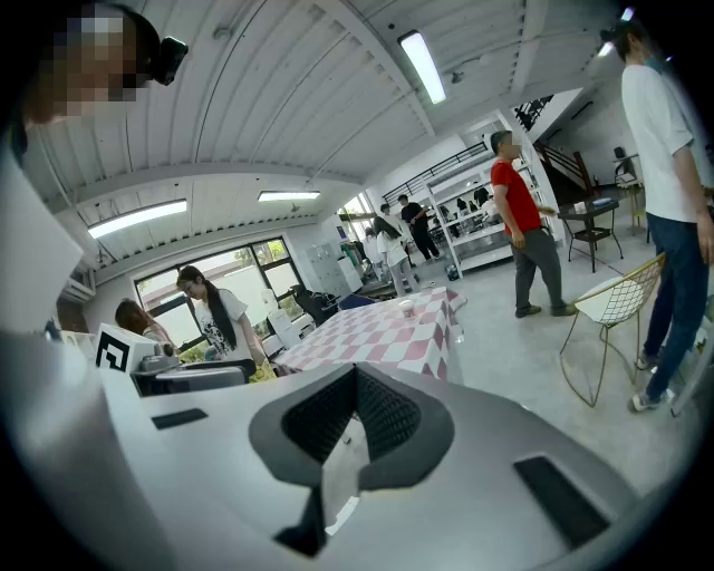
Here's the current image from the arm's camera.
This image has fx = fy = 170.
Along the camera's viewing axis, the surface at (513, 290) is 63.7 inches out.
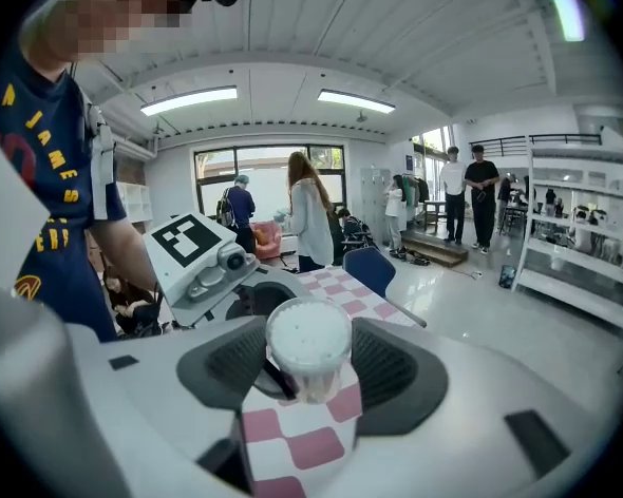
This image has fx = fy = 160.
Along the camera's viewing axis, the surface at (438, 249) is 99.8 inches out.
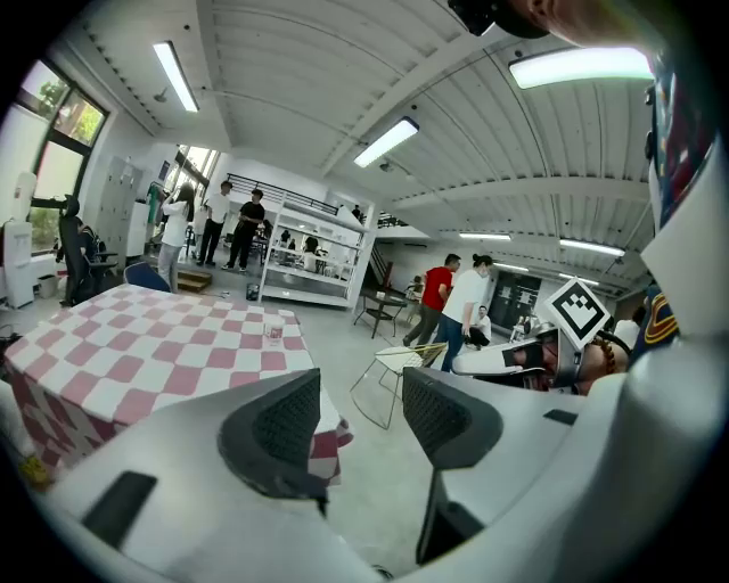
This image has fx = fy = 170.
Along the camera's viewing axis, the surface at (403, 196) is 144.9 inches out.
